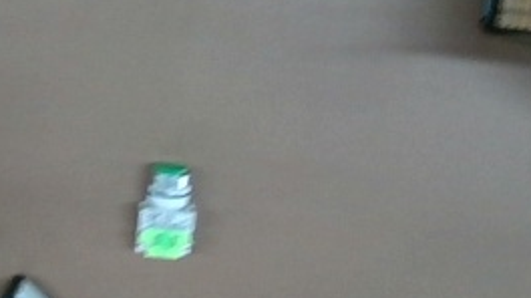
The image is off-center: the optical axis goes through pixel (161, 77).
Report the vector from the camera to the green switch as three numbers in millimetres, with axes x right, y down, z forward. (5, 95, 549)
